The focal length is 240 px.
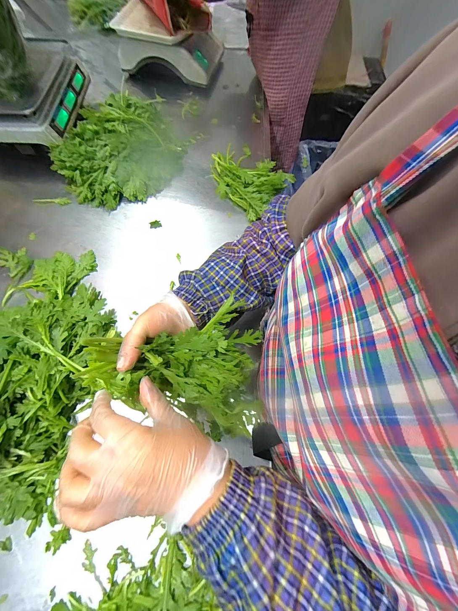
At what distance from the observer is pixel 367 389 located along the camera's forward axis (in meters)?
0.144

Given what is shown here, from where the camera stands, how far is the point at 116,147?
55.8cm

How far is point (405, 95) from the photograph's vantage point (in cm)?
15.6

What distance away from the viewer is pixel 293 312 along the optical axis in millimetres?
218

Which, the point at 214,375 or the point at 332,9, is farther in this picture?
the point at 332,9

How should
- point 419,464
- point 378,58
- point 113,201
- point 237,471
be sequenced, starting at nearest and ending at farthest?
point 419,464 < point 237,471 < point 113,201 < point 378,58

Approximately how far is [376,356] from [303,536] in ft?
0.559

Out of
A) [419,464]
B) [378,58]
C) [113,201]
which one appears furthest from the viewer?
[378,58]

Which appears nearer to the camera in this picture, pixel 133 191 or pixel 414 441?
pixel 414 441

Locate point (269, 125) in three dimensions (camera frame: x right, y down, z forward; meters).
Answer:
(0.128, -0.563, 0.739)

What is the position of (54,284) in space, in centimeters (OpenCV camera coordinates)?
(-34.7, -4.1, 47.0)

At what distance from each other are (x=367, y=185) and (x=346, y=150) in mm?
45

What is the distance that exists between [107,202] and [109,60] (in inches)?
43.92

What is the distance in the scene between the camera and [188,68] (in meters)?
0.701

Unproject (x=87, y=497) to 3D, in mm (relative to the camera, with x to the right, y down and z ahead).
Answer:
(-107, 146, 178)

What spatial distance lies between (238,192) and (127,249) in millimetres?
300

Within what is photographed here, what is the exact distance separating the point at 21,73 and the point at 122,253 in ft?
1.503

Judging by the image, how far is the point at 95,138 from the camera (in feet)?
1.845

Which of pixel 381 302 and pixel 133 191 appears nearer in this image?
pixel 381 302

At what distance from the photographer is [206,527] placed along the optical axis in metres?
0.184

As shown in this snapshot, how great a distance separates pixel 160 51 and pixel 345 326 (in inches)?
36.19

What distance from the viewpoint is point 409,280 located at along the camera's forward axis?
5.29 inches

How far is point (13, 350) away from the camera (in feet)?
1.184
